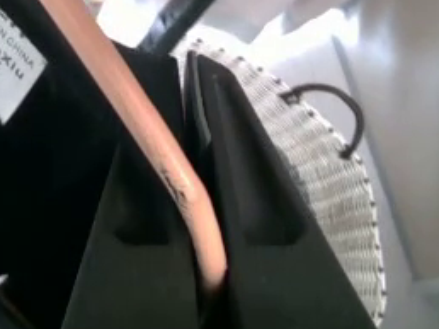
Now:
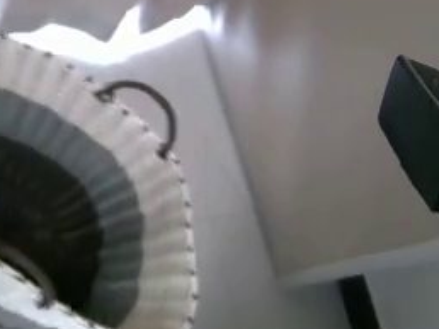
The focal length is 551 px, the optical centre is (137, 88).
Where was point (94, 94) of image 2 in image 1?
[280, 96]
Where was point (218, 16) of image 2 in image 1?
[353, 19]
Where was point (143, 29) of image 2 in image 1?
[284, 31]
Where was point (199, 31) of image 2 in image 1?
[332, 33]
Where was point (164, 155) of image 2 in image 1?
[346, 156]
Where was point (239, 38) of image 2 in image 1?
[375, 42]
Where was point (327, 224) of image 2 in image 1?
out of view
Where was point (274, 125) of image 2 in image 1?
[416, 129]
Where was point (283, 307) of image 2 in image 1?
[422, 312]
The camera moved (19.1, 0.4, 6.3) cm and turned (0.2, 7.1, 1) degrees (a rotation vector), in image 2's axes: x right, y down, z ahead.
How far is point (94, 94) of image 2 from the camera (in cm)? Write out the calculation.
Match in image 1: (280, 96)
Lens distortion: small
With the camera's turn undone = (280, 96) rotated by (-0.2, -7.1, -1) degrees = (209, 96)
Parallax in x = 209 - 94 = 115 px
Pixels from centre = 209 - 137 = 72 px
Depth = (focal length * move right - pixels from centre * move ahead) / parallax = (551 * 19.1 - 72 * 6.3) / 115 = (10524.1 - 453.6) / 115 = 10070.5 / 115 = 87.6 cm
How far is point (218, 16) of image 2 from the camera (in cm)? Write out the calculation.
Match in image 1: (353, 19)
Lens distortion: small
With the camera's turn undone = (353, 19) rotated by (-0.2, -7.1, -1) degrees = (276, 21)
Parallax in x = 276 - 218 = 58 px
Pixels from centre = 276 - 137 = 139 px
Depth = (focal length * move right - pixels from centre * move ahead) / parallax = (551 * 19.1 - 139 * 6.3) / 58 = (10524.1 - 875.7) / 58 = 9648.4 / 58 = 166.4 cm
